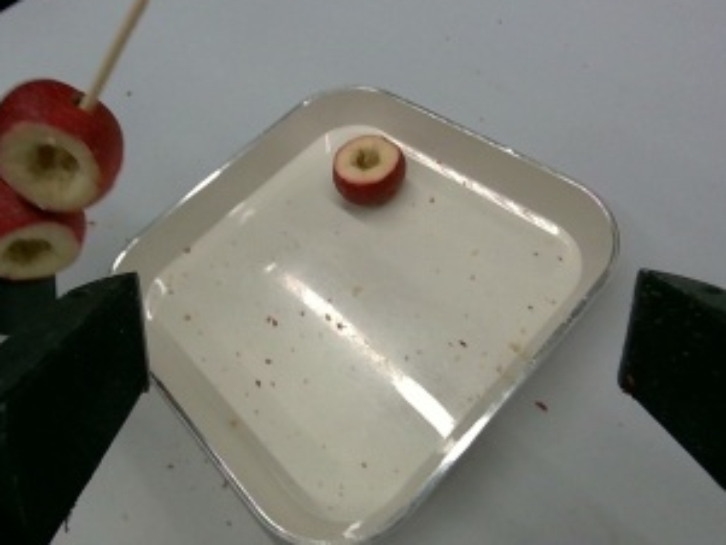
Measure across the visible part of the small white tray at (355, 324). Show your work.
Actual size ≈ 15.0 cm
Opposite edges: (203, 443), (500, 147)
Apparent size = √((500 − 203)² + (443 − 147)²) = 419 px
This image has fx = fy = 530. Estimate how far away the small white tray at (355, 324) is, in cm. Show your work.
Depth = focal length × actual size ÷ apparent size = 530 × 15.0 ÷ 419 = 19.0 cm
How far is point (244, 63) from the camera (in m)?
0.306
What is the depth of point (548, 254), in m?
0.188
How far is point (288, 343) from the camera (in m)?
0.192
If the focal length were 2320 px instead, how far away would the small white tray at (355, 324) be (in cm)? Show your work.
Depth = focal length × actual size ÷ apparent size = 2320 × 15.0 ÷ 419 = 83.1 cm
